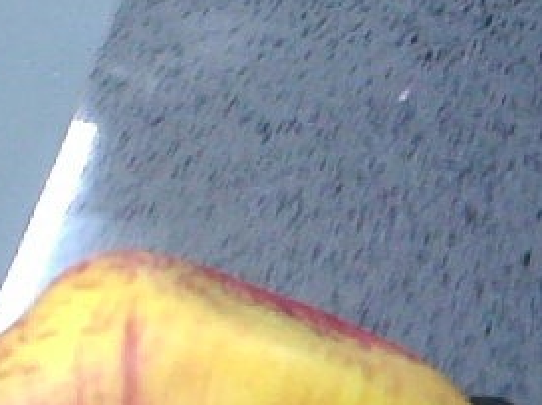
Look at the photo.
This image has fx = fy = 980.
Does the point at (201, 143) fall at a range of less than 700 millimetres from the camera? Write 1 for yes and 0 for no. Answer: 1
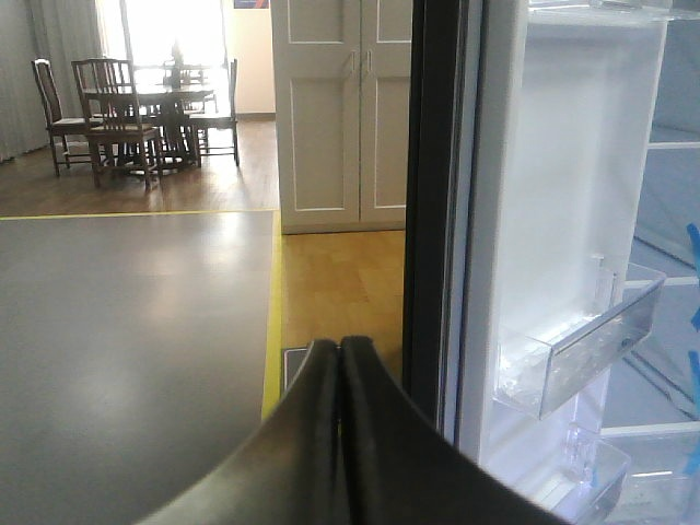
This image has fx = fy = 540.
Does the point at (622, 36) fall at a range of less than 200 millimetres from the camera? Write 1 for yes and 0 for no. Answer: 0
